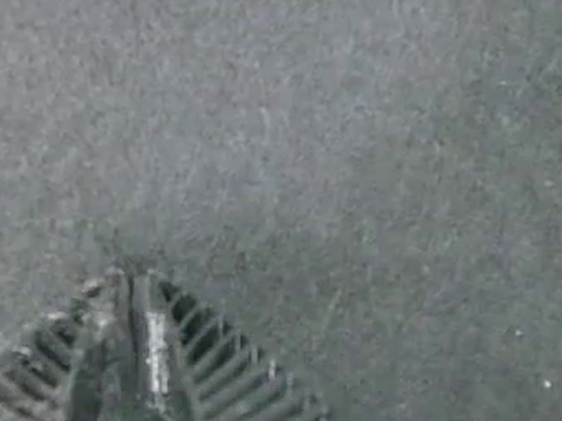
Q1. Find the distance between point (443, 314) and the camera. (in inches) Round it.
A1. about 5 in

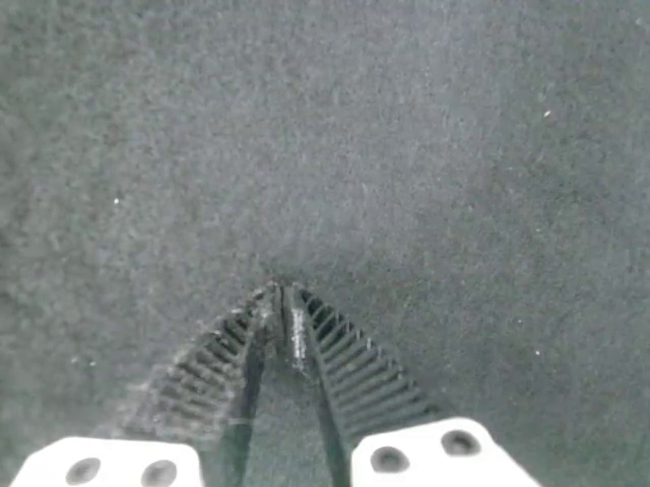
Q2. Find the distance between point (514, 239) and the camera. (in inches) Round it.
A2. about 5 in

